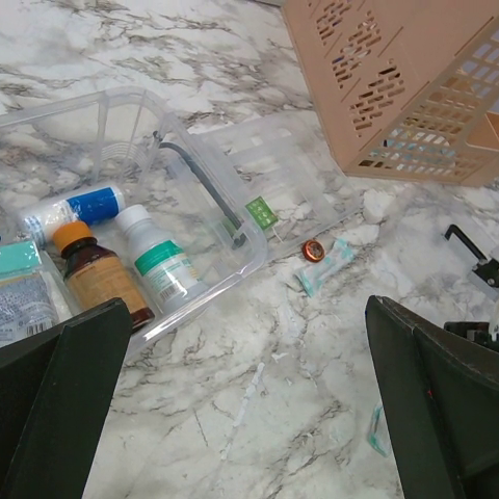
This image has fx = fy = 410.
Prompt: In this photo, is the white bottle at (162, 264) on the left or the right side of the gripper?
Response: Left.

Prompt: To get the brown bottle at (98, 278) to the horizontal middle of the wrist-camera image, which way does it need to be moved sideways?
Response: Right.

Prompt: Does 5.8cm of forward motion overshoot the white bottle at (162, 264), in terms of where the gripper's fingertips end up? (Y/N)
Response: N.

